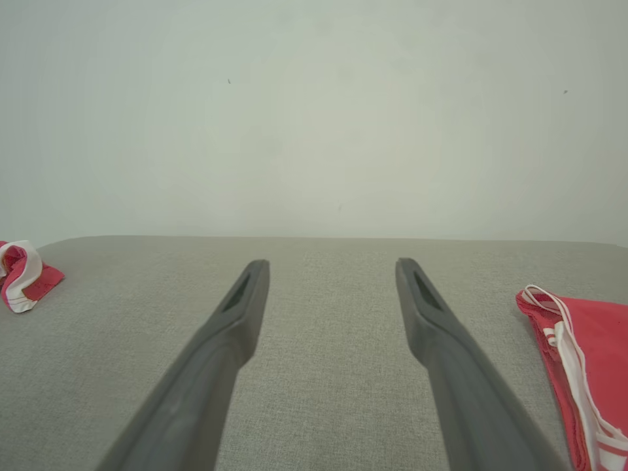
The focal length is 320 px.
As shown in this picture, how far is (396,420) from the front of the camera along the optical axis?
0.215 meters

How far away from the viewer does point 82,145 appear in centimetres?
71.1

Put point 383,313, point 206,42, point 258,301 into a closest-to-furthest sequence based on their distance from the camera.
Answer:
point 258,301 → point 383,313 → point 206,42

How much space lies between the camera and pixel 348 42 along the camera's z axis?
518mm

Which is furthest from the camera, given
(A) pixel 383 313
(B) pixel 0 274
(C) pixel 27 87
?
(C) pixel 27 87

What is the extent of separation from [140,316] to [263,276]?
0.315 m

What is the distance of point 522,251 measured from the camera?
1.327 feet

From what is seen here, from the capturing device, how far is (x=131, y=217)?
752mm

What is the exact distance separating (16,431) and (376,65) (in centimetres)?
60.5

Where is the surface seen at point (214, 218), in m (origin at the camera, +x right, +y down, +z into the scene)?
(-0.206, -0.036, 0.699)

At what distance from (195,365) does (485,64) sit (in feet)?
1.893

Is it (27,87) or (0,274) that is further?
(27,87)

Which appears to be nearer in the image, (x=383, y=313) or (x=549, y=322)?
(x=549, y=322)

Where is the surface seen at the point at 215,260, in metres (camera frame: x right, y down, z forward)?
(-0.135, 0.035, 0.461)

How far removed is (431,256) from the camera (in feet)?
1.340

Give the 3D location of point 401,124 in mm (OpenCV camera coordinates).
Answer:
(149, -187, 541)

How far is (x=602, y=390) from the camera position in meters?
0.187

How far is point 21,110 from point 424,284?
36.61 inches

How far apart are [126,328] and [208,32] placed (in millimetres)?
485

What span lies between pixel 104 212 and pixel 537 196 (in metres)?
0.886

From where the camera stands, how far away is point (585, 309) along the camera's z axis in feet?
0.804

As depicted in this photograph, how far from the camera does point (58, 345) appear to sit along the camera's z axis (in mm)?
334

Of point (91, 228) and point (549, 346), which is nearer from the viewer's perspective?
point (549, 346)
